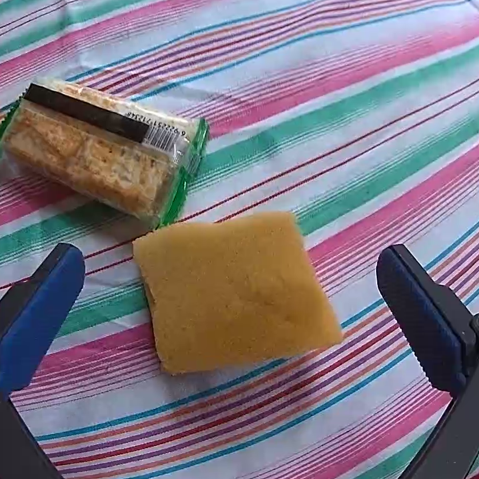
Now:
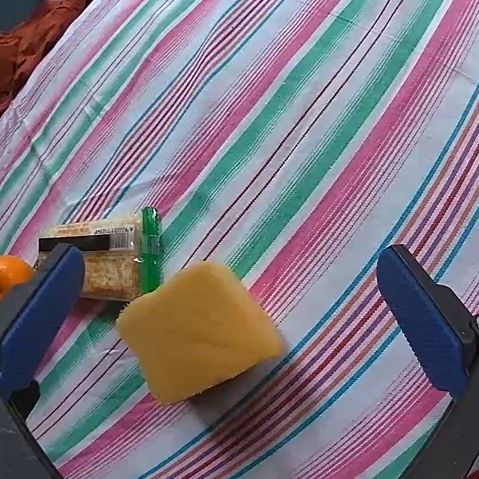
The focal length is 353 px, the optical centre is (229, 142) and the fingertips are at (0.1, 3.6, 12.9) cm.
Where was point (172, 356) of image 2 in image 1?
[214, 309]
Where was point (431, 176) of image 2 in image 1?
[471, 232]
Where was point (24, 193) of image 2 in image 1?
[23, 24]
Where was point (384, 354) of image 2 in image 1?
[391, 370]
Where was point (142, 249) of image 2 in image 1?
[182, 162]
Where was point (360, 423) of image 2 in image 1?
[346, 432]
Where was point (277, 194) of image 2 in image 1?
[348, 179]
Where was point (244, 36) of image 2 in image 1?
[356, 20]
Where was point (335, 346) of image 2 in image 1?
[353, 349]
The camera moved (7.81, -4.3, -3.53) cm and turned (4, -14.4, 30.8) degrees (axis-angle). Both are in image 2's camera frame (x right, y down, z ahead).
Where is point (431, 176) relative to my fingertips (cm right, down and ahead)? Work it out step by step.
Match in image 1: (471, 232)
Lens distortion: too large to triangulate
Depth: about 15.3 cm
Right of the camera: about 10.0 cm
Down from the camera: about 1.7 cm
From the fingertips = (right, down, depth) - fingertips = (10.0, 1.7, 15.3) - (0.1, 3.6, 12.9) = (9.9, -1.9, 2.4) cm
Would the fingertips close on that exact spot? no
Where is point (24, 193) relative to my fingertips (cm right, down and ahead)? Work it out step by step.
Match in image 1: (23, 24)
Lens distortion: large, but it has little effect on this depth
Without the rotation = (23, 24) rotated by (-4, 14.4, -30.8) degrees = (106, 146)
Shift in x = 106 - 24 = 82 px
Pixels from centre = 106 - 229 = -123 px
Depth = (focal length * move right - pixels from centre * move ahead) / shift = (353 * 7.81 - (-123) * (-3.53)) / 82 = (2756.93 - 434.19) / 82 = 2322.74 / 82 = 28.3 cm
Right of the camera: about -18.9 cm
Down from the camera: about 4.7 cm
From the fingertips = (right, down, depth) - fingertips = (-18.9, 4.7, 28.3) - (0.1, 3.6, 12.9) = (-19.0, 1.1, 15.4) cm
Would the fingertips close on that exact spot? no
